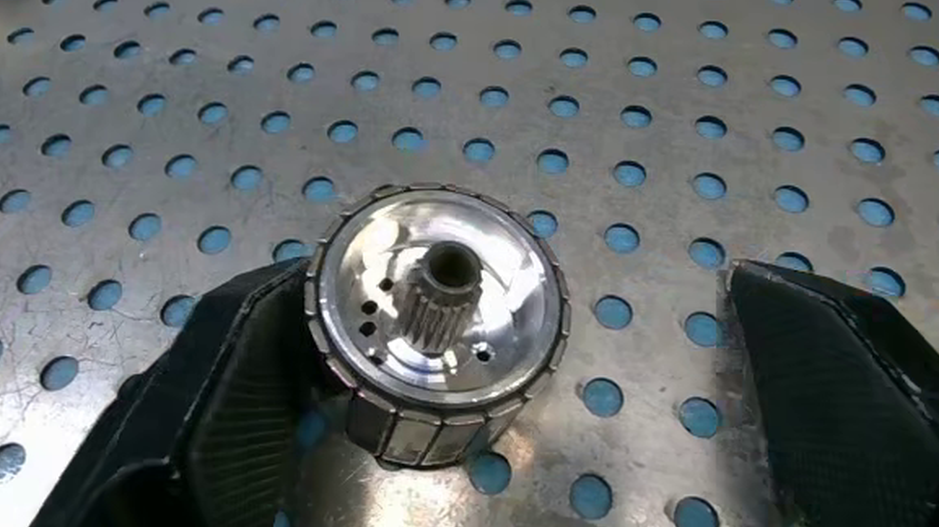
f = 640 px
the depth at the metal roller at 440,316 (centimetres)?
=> It's 8.5 cm away.
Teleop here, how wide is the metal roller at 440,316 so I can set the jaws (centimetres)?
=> 3.5 cm, roughly.
